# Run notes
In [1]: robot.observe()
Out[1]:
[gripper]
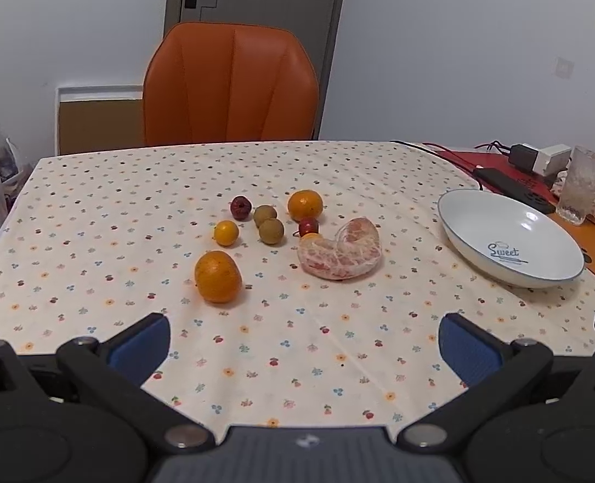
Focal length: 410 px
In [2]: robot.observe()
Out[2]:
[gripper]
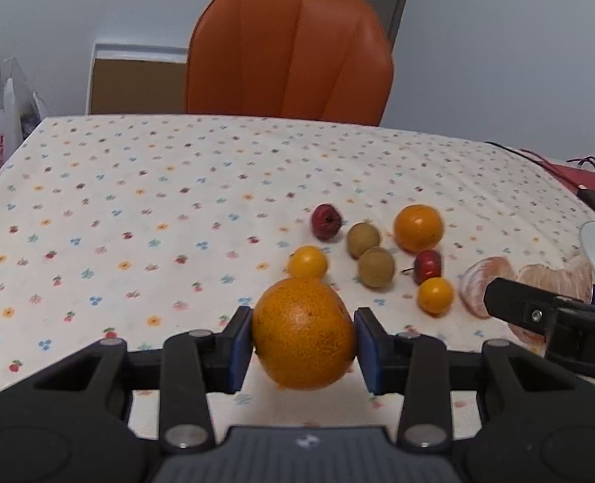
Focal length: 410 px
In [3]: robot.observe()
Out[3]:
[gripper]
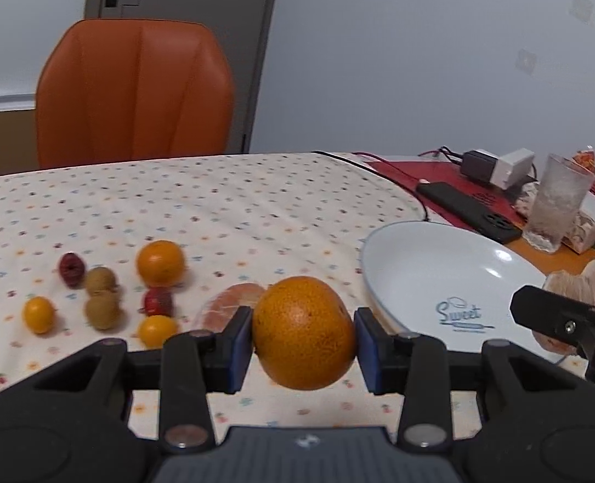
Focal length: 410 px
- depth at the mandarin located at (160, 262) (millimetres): 299
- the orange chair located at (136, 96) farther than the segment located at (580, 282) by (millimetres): 728
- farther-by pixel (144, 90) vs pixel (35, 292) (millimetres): 633
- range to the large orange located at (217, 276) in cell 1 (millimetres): 328
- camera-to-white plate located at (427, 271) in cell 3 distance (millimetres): 389
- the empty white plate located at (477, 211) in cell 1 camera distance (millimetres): 530
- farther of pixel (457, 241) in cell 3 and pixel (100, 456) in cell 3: pixel (457, 241) in cell 3
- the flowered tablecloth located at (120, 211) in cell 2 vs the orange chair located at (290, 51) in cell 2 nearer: flowered tablecloth
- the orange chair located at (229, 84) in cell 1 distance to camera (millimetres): 1094
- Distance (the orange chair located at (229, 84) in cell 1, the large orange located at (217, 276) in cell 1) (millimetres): 911
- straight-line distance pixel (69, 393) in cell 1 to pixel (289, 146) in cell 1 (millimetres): 635
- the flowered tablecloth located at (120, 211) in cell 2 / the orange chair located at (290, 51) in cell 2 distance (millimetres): 781
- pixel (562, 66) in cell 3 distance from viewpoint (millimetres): 730
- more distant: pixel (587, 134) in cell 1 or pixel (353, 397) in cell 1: pixel (587, 134) in cell 1
